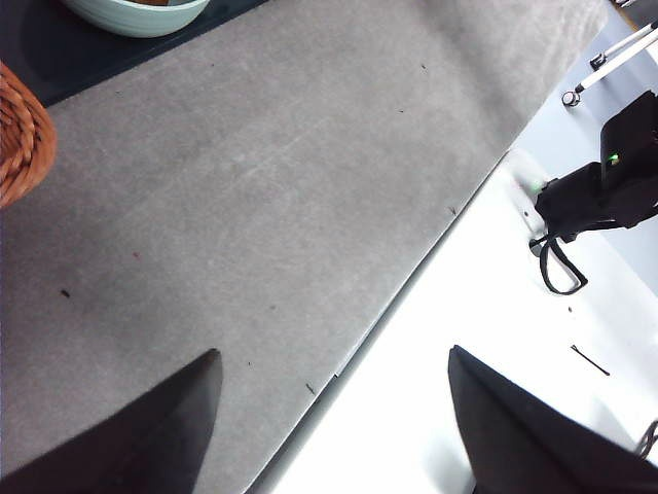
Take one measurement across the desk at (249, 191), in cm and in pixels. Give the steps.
Physical span: about 25.2 cm
Edge pixels: (106, 81), (389, 299)
Span in the image = sqrt((389 - 106)^2 + (299 - 81)^2) = 357 px
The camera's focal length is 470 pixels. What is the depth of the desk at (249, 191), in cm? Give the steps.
Depth = focal length * physical span / span in the image = 470 * 25.2 / 357 = 33.2 cm
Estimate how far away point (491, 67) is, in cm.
54.7
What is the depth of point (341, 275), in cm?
35.4
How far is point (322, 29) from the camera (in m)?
0.428
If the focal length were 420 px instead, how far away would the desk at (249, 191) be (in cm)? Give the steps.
Depth = focal length * physical span / span in the image = 420 * 25.2 / 357 = 29.6 cm
